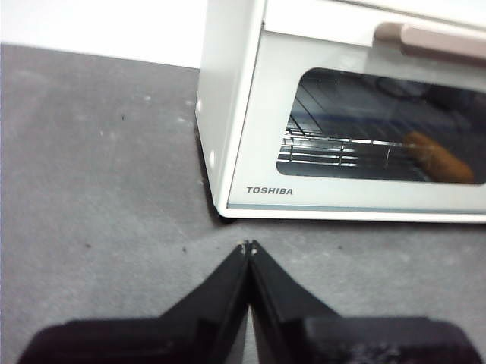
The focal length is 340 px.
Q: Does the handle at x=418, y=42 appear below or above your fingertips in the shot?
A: above
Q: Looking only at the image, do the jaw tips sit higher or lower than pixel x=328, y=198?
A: lower
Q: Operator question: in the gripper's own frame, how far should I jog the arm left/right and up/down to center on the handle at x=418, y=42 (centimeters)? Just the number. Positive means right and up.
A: 9.7, 7.7
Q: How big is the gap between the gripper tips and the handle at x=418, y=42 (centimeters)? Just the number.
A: 16.7
